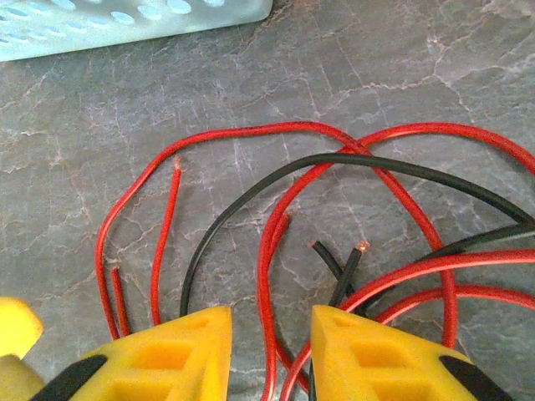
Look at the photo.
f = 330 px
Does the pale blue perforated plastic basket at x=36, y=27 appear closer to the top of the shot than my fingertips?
Yes.
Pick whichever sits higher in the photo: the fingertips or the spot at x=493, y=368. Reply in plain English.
The fingertips are higher in the photo.
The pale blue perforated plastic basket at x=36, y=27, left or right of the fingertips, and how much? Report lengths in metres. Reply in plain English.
Lining my fingers up with the pale blue perforated plastic basket at x=36, y=27 takes a sideways move of 0.106m to the left.
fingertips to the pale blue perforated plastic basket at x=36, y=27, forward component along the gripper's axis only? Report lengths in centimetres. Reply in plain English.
Looking down the gripper's axis, the fingertips are behind the pale blue perforated plastic basket at x=36, y=27 by 9.6cm.
